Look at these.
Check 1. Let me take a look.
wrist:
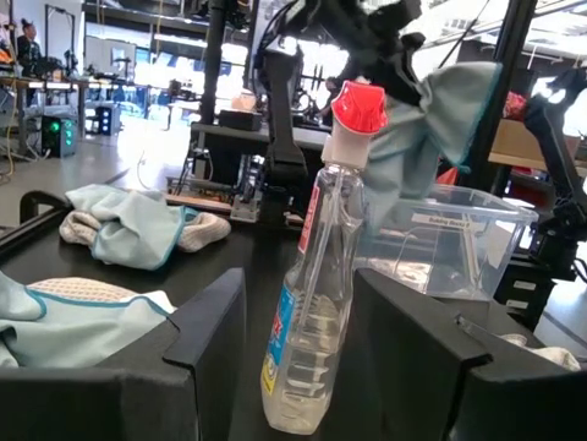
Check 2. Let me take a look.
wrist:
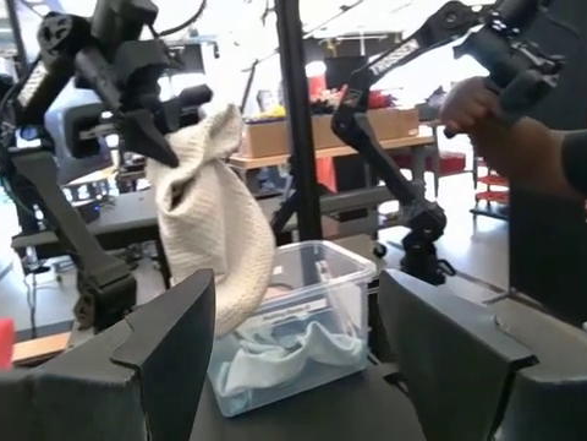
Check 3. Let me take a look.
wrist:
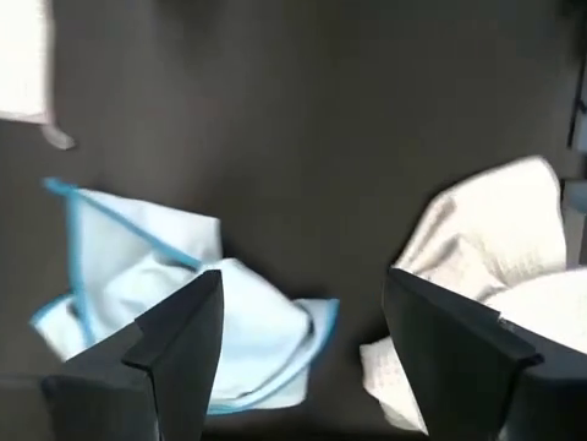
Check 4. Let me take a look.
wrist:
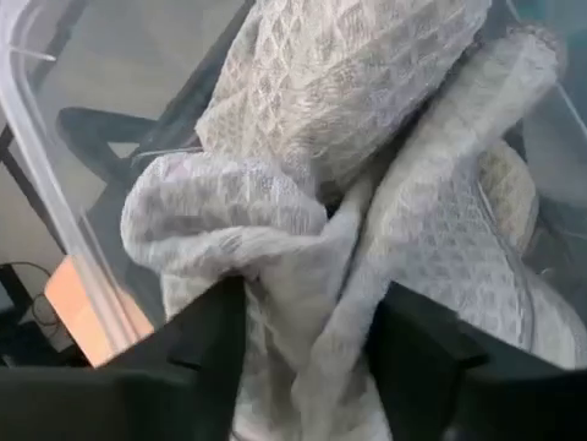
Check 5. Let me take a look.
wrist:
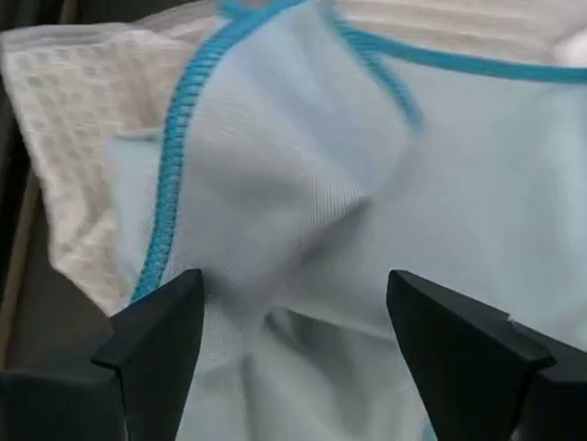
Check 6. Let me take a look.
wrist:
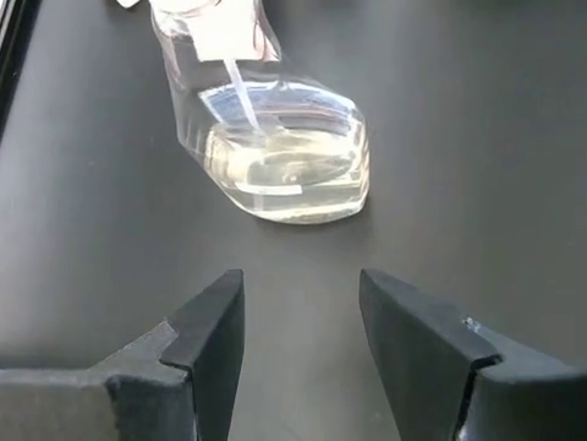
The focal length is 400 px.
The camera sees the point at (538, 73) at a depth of 32 cm.
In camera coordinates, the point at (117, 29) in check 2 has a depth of 45 cm.
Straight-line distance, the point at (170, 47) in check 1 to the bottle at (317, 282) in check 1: 523 cm.
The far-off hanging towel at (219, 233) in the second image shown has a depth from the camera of 41 cm.
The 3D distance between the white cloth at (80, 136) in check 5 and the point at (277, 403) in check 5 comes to 13 cm.
